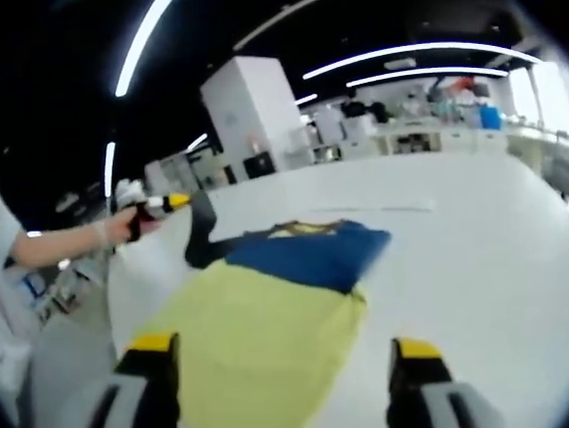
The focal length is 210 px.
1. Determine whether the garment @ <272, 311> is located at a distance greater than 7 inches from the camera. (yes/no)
Yes.
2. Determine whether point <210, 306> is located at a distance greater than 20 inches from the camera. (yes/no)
No.
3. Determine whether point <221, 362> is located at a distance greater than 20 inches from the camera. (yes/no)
No.
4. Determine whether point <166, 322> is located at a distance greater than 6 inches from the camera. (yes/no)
Yes.
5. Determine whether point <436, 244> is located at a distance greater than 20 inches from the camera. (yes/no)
No.
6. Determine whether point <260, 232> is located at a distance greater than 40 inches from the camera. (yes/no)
No.
